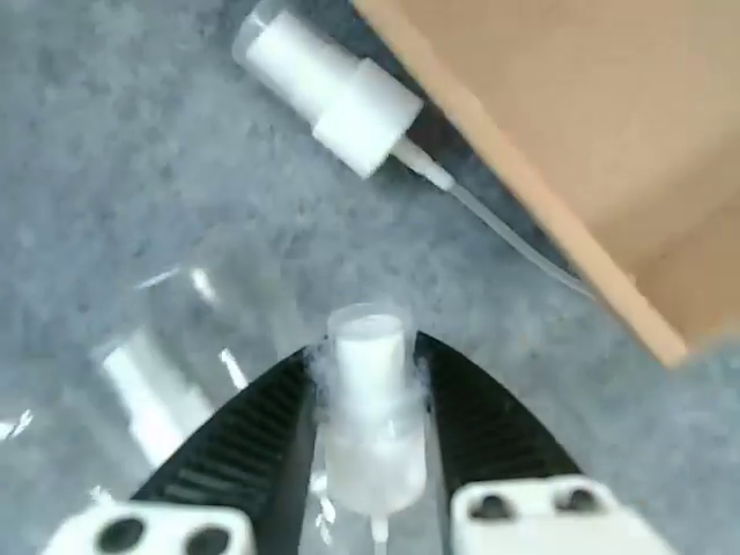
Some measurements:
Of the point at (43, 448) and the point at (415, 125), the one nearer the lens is the point at (415, 125).
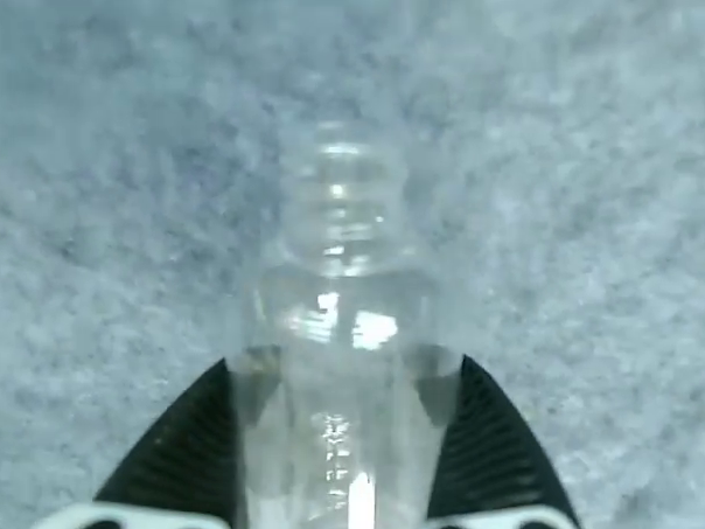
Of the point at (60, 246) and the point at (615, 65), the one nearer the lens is the point at (615, 65).
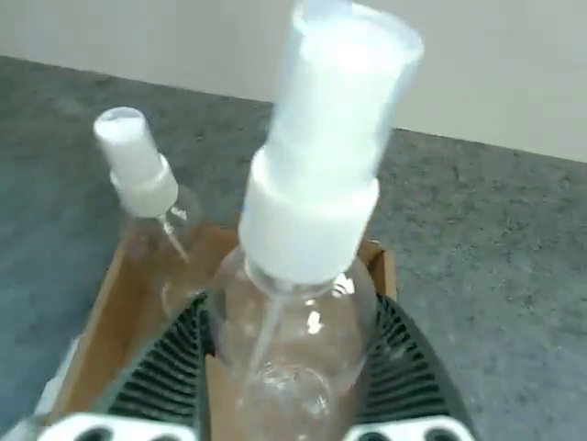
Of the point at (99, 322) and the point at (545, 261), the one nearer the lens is the point at (99, 322).
